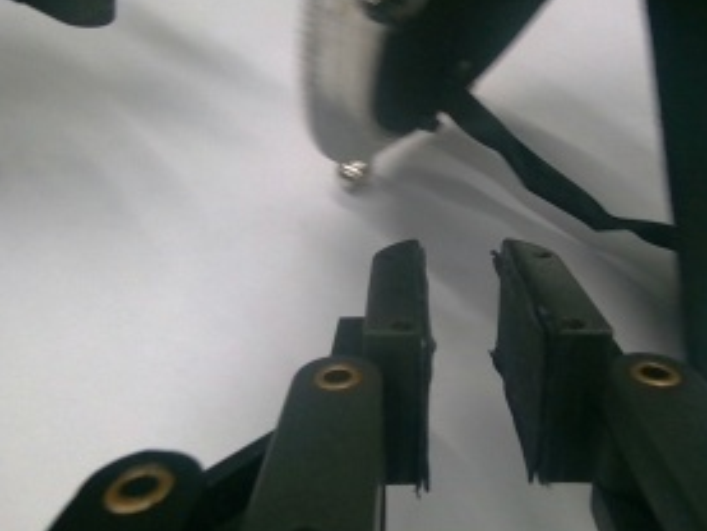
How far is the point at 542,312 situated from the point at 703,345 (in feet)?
0.259

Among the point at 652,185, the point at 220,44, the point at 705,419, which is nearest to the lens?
the point at 705,419

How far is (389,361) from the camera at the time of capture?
75 millimetres

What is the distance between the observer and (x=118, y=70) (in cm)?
23.4

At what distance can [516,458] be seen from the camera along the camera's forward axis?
126 mm

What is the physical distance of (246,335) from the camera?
0.153m

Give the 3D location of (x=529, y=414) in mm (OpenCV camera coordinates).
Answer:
(26, 22, 80)

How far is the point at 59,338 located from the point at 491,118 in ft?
0.500

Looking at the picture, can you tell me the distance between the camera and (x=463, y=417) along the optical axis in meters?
0.133

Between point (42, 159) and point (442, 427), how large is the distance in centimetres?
16.6

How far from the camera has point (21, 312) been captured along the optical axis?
164mm

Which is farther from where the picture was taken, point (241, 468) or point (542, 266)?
point (542, 266)

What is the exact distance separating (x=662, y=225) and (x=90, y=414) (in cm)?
16.6

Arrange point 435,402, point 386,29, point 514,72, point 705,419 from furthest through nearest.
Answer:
point 514,72 → point 435,402 → point 386,29 → point 705,419

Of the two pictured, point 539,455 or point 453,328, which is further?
point 453,328

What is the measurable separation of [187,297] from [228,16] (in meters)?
0.152

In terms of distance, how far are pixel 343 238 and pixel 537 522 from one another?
0.093m

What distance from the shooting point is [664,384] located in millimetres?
64

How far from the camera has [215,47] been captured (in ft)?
0.784

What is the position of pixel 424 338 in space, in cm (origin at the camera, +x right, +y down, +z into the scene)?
(1.0, 1.0, 7.7)

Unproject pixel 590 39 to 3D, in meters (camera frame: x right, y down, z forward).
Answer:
(0.099, -0.095, 0.221)

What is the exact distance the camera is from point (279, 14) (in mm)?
252

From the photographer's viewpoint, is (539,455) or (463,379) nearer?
(539,455)
